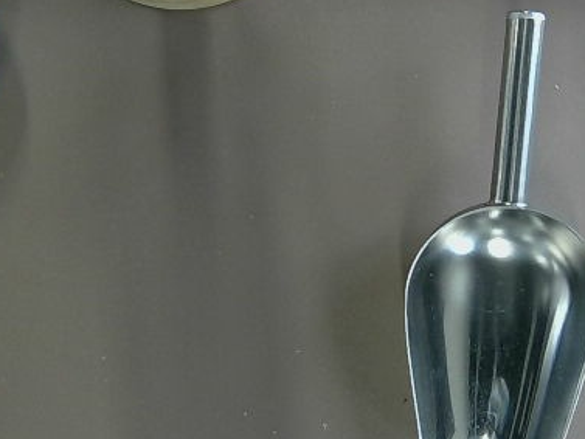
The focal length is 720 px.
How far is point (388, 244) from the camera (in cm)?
39.4
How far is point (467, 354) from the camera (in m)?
0.370
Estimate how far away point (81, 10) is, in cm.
40.1
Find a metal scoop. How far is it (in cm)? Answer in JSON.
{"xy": [501, 295], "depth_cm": 37.1}
